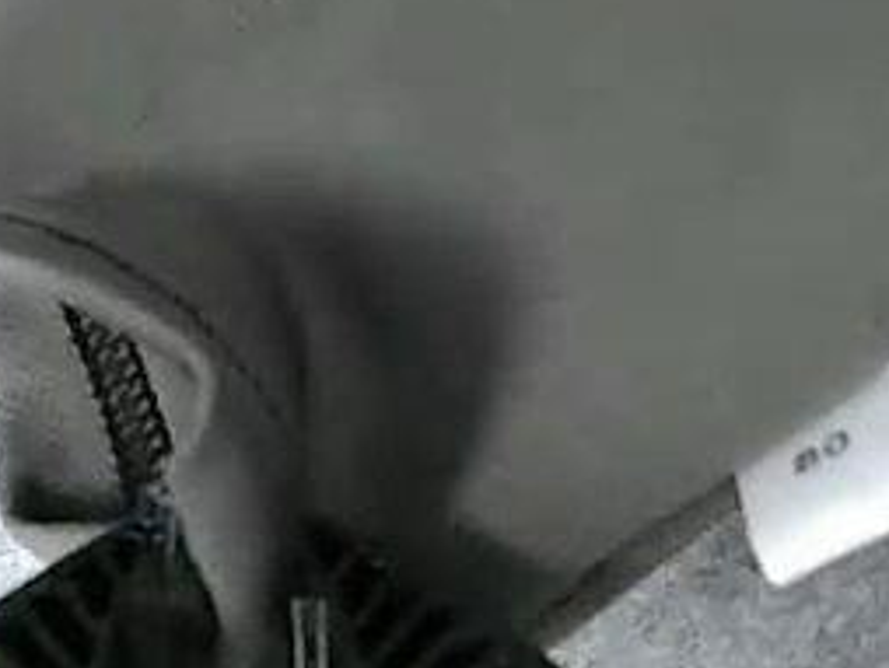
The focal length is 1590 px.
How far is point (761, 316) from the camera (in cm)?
17.9
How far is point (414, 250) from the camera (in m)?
0.18
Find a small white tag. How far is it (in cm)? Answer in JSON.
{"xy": [845, 473], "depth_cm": 18.1}
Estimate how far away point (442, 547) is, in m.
0.18
